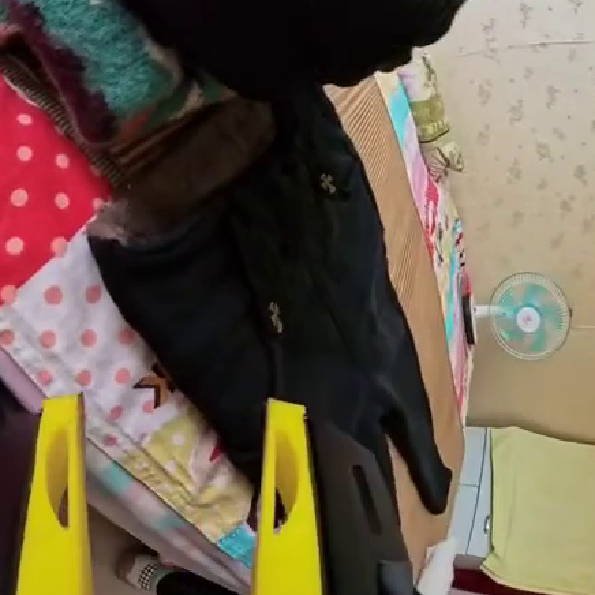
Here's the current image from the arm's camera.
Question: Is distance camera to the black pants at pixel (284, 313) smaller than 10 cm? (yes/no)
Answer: no

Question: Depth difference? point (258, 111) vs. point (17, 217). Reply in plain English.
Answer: About 19.3 cm further away.

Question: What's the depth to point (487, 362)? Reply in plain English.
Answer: That's 243.2 cm.

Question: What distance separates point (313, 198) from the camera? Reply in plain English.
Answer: It's 39.1 cm away.

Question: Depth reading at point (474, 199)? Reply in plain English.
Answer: Looks like 188.4 cm.

